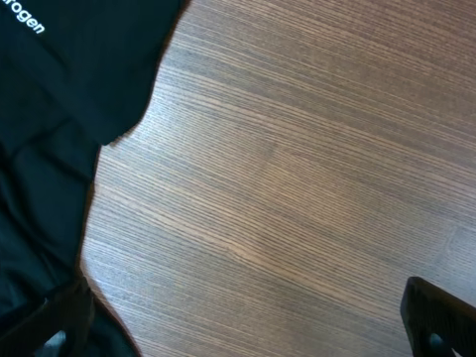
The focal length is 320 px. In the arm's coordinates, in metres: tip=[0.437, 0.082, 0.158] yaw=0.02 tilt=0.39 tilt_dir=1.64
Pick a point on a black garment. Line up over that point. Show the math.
Black garment: pixel (41, 94)
Spot straight below the gripper: (252, 207)
Error right in the image ~ -0.165 m
Error up in the image ~ 0.088 m
Image right, in the arm's axes = (cos(yaw), sin(yaw)) = (cos(0.02), sin(0.02)) = (1.000, 0.020)
Image up, in the arm's axes = (-sin(yaw), cos(yaw)) = (-0.020, 1.000)
Move = error right * image right + error up * image up = -0.165 * (1.000, 0.020) + 0.088 * (-0.020, 1.000) = (-0.167, 0.085) m
Goal = tip + move = (0.437, 0.082) + (-0.167, 0.085) = (0.270, 0.167) m
Distance to move = sqrt((-0.167)**2 + 0.085**2) = 0.187 m
Lined up before moving (within 0.02 m)? 0.187 >= 0.02, so no
